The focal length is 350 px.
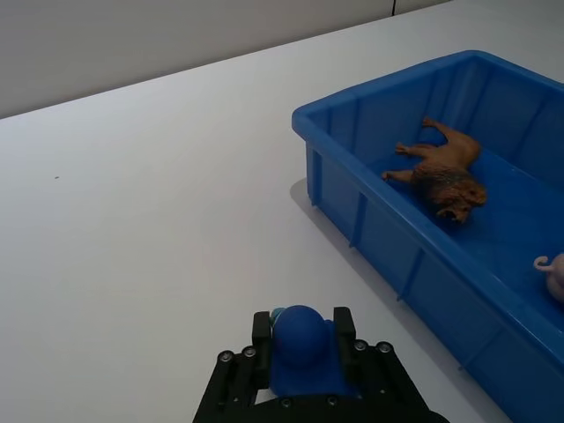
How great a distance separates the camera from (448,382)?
0.552ft

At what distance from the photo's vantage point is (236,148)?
298 millimetres

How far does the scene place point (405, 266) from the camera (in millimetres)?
180

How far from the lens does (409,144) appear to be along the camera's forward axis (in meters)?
0.28

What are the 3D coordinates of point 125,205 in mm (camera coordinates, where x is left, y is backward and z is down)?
(113, -248, 0)

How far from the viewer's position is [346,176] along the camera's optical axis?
0.590 feet

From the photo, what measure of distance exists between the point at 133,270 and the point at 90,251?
3.5cm

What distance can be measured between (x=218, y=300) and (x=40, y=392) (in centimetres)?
9.2

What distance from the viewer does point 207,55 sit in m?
0.42

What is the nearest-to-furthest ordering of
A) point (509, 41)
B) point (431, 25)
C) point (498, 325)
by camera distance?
point (498, 325), point (509, 41), point (431, 25)

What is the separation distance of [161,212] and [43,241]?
0.08 m

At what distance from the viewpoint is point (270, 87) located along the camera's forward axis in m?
0.38

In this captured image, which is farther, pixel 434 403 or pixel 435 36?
pixel 435 36

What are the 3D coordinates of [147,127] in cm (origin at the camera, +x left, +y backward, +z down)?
(12.6, -32.0, -7.3)

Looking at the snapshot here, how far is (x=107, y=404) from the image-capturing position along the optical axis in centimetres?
16.0

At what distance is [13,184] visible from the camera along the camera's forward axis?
26.3 centimetres

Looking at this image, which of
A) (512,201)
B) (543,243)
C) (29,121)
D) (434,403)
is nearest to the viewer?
(434,403)

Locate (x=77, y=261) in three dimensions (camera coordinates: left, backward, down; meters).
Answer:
(0.128, -0.214, 0.034)

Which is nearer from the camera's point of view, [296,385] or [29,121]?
[296,385]

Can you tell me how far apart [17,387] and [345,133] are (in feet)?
0.75

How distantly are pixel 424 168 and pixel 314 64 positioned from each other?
0.772 ft

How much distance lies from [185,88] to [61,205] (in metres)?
0.19

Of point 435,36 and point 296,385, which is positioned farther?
point 435,36
